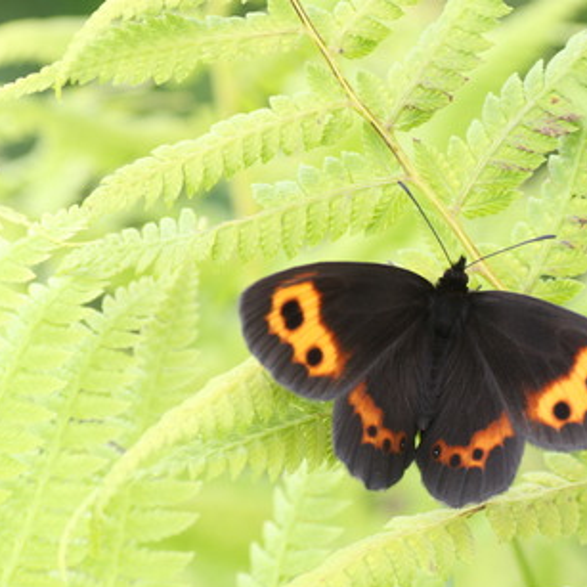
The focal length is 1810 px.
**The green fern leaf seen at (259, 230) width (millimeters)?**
around 8 millimeters

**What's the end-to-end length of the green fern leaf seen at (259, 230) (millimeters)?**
around 39 millimeters

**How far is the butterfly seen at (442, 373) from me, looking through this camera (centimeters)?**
around 21.6 centimeters

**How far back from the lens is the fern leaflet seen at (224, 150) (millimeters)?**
around 200 millimeters

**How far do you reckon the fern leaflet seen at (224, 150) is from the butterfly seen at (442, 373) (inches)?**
around 1.5 inches

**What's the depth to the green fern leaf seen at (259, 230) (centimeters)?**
around 19.9 centimeters

